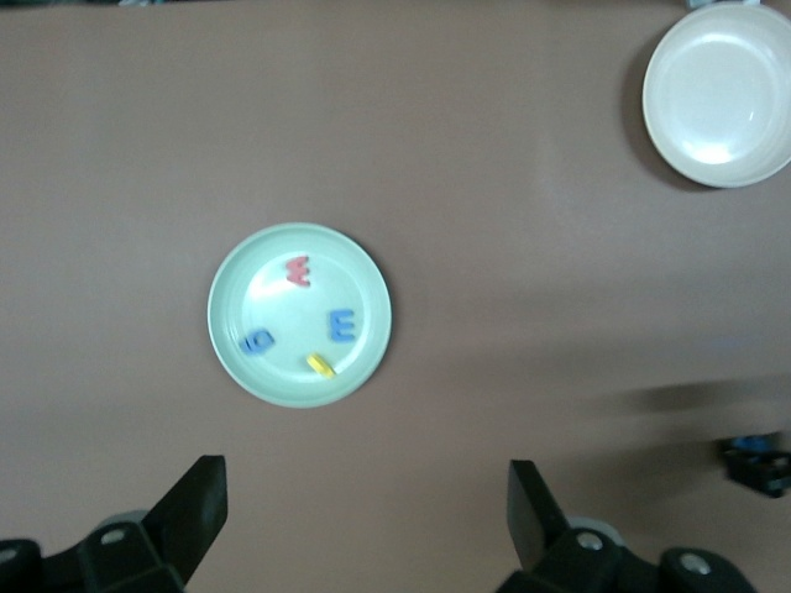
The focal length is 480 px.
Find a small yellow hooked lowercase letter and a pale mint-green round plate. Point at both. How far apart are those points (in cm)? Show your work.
Small yellow hooked lowercase letter: at (319, 365), depth ≈ 53.4 cm
Pale mint-green round plate: at (300, 314), depth ≈ 54.1 cm
Difference in the image plane ≈ 6.0 cm
Depth difference = 54.1 - 53.4 = 0.7 cm
Straight-line distance = sqrt(difference in the image plane^2 + depth difference^2) = sqrt(6.0^2 + 0.7^2) = 6.0 cm
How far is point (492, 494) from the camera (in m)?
0.566
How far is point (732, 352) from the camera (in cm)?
56.7
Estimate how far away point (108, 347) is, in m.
0.541
